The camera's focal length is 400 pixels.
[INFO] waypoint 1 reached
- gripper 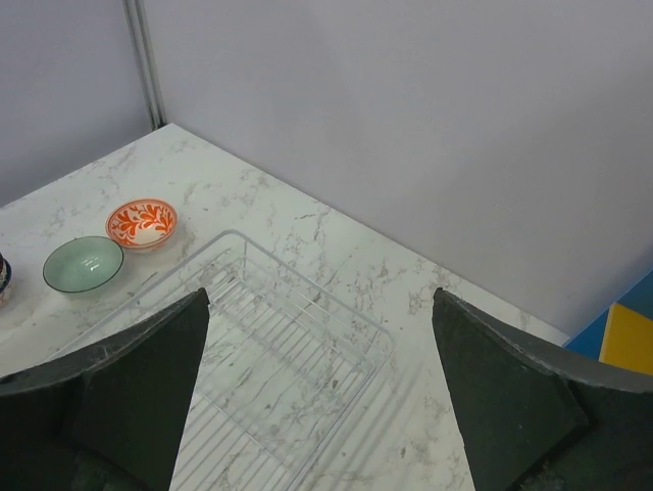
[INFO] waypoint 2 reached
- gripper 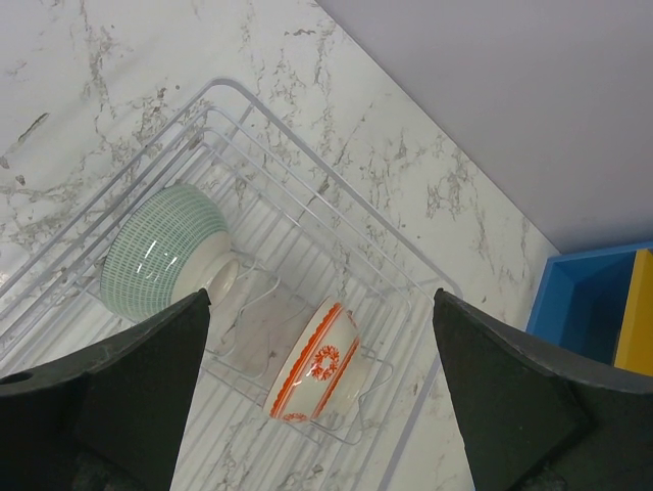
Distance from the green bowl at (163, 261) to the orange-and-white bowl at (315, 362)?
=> ~129 mm.
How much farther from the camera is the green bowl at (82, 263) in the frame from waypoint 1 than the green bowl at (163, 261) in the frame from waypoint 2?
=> 387 mm.
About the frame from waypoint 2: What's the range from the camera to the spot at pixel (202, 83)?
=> ~424 mm.
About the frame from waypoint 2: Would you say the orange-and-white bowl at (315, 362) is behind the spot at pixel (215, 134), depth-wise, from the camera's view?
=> No.
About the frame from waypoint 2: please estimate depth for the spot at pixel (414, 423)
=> ~465 mm.
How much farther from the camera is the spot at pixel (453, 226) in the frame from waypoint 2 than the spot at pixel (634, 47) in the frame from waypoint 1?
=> 135 mm.
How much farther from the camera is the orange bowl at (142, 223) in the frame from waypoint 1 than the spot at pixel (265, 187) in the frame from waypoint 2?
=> 288 mm.
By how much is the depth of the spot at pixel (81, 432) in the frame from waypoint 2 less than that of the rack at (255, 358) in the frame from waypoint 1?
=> 527 mm.
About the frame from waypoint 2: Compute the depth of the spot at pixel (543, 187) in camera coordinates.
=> ~587 mm.
